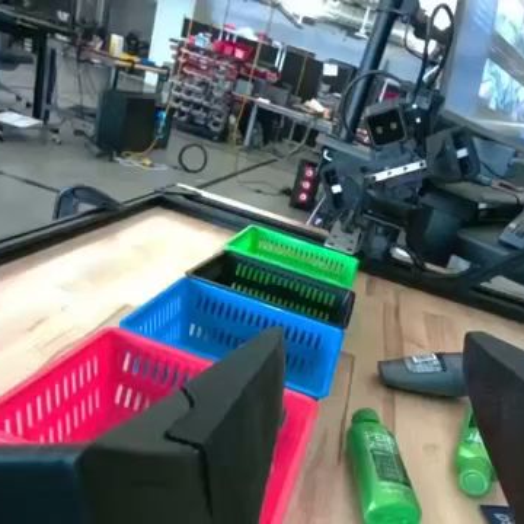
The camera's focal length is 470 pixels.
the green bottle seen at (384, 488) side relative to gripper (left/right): right
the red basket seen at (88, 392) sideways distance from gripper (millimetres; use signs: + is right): -177
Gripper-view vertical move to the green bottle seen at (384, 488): down
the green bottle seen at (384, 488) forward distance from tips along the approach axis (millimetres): 145
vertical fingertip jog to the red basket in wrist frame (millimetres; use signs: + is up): -133
